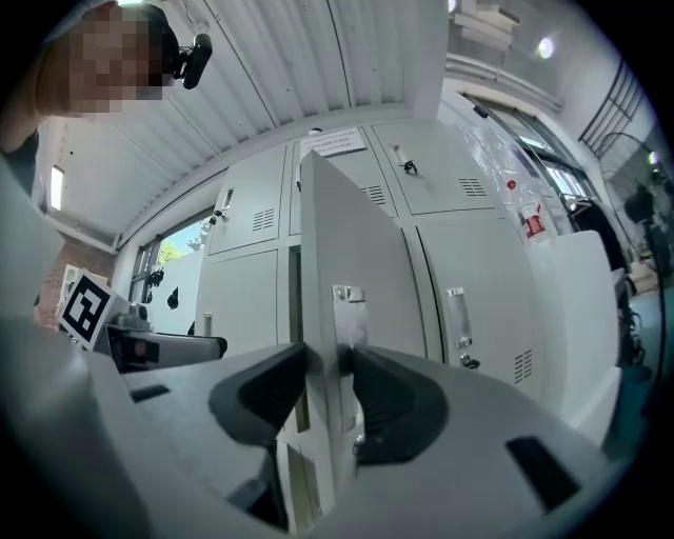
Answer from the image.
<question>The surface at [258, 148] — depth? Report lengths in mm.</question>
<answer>around 1231 mm</answer>
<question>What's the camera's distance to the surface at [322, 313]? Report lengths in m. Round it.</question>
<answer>around 0.11 m</answer>
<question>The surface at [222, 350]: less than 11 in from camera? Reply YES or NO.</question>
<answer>YES</answer>
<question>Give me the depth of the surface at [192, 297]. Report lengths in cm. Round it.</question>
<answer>around 136 cm</answer>
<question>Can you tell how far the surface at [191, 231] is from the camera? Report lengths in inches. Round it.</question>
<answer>around 69 in</answer>
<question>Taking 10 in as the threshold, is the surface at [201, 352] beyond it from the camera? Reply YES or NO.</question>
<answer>NO</answer>
